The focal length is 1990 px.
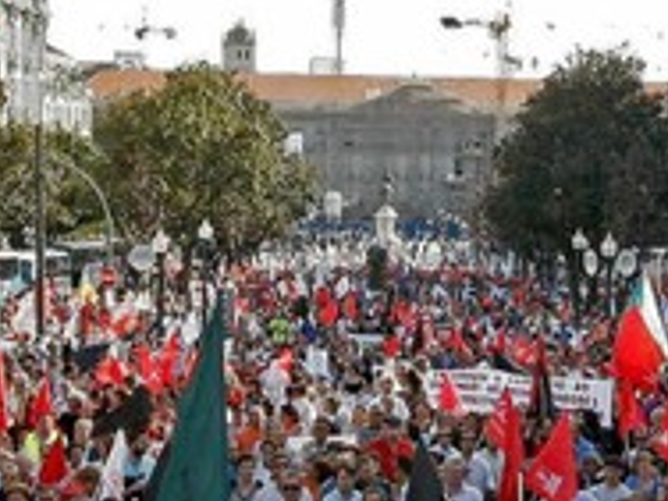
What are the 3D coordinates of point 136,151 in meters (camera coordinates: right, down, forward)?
(-7.24, -3.65, 73.31)

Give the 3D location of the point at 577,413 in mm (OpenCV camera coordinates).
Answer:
(2605, 1749, 21274)

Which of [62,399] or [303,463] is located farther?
[62,399]

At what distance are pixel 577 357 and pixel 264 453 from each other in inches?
536

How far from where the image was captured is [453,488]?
14.9 meters

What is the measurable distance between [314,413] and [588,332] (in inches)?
768

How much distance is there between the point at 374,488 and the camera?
1489cm

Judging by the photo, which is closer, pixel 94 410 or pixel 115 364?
pixel 94 410

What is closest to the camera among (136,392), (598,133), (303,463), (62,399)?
(303,463)

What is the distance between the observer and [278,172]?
258 feet

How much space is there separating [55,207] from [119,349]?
4497cm

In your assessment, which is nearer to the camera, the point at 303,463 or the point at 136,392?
the point at 303,463

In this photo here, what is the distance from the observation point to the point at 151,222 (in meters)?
72.9

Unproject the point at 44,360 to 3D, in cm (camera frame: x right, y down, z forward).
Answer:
(-424, 162, 2928)

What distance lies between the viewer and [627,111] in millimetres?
62320

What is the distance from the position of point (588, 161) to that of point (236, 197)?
16.2 meters

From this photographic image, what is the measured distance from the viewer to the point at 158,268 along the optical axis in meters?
62.9

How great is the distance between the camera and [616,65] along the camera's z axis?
62.9 metres

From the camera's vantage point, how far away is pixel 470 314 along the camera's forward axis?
154 feet

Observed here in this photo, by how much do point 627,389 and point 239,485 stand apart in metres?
5.30

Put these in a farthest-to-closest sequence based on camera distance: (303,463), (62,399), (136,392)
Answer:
(62,399) > (136,392) > (303,463)

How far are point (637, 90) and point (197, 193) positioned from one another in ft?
56.8

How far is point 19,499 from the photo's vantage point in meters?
13.7
